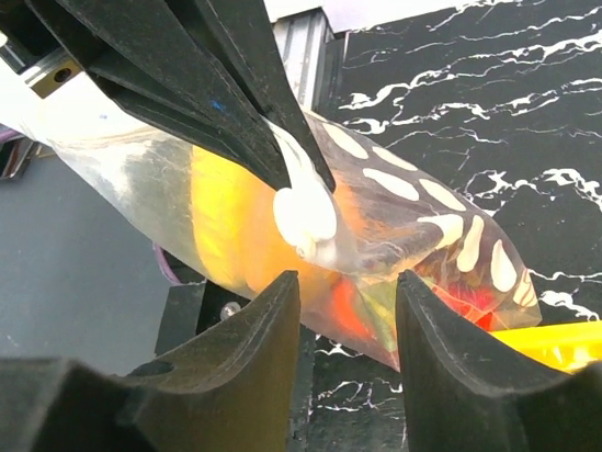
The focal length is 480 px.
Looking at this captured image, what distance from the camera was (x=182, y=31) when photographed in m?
0.117

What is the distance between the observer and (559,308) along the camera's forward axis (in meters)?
0.319

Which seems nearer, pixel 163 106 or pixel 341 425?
pixel 163 106

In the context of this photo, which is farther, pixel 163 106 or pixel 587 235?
pixel 587 235

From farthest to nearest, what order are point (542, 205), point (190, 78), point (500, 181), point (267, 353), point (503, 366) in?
point (500, 181) > point (542, 205) > point (190, 78) > point (267, 353) > point (503, 366)

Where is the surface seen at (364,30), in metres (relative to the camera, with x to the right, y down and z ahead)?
(0.076, -0.233, 0.557)

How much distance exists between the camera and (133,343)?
460 millimetres

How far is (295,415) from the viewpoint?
0.363 meters

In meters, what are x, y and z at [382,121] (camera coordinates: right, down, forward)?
(0.083, -0.106, 0.473)

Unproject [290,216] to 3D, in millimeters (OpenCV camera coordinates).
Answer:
(-3, -3, 142)

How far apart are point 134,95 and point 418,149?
323 millimetres

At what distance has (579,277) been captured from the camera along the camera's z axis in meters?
0.323

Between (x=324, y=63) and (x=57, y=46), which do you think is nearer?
(x=57, y=46)

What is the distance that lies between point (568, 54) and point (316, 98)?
0.859 feet

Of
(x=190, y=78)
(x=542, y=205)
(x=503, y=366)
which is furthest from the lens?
(x=542, y=205)

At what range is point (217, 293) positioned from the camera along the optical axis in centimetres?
44.9

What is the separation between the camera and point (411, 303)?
111 mm

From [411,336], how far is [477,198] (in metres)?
0.313

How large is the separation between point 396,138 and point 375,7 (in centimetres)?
21.2

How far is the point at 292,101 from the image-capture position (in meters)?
0.138

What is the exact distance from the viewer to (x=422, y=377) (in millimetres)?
90

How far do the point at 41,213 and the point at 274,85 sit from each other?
585 millimetres

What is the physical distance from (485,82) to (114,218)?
427 millimetres
